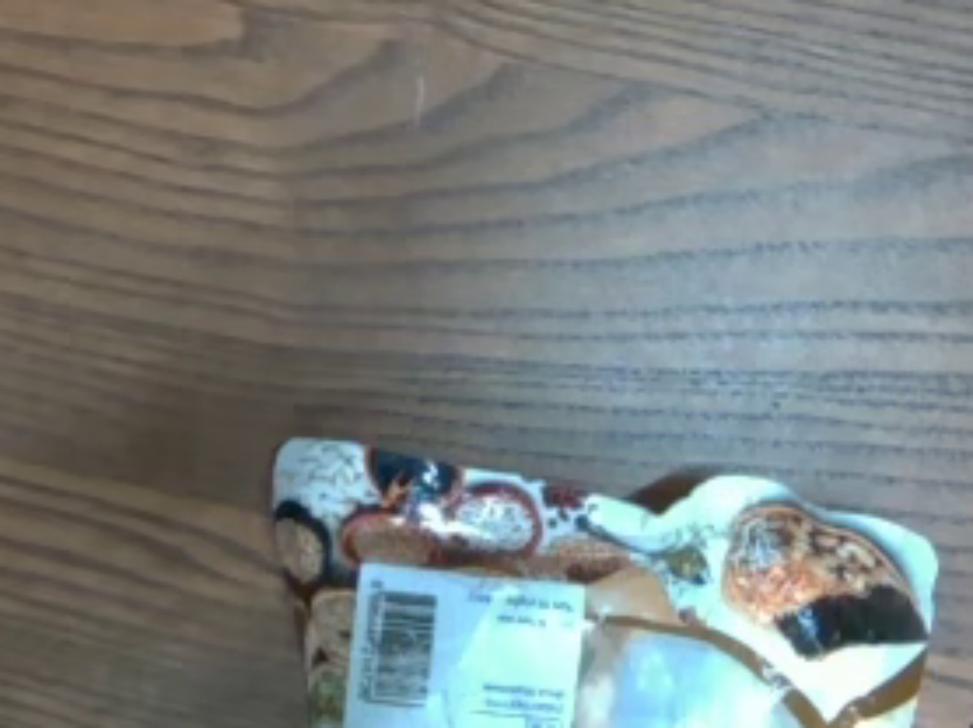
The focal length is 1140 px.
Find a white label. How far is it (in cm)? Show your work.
Pixel: (463, 642)
Edges: (351, 659), (574, 682)
Size in pixels = √((574 − 351)² + (682 − 659)²) = 224 px
Physical size ≈ 4.7 cm
Distance = focal length × physical size / size in pixels = 1140 × 4.7 / 224 = 23.9 cm
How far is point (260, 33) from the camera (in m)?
0.28
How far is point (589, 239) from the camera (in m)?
0.28
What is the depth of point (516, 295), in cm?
27.7
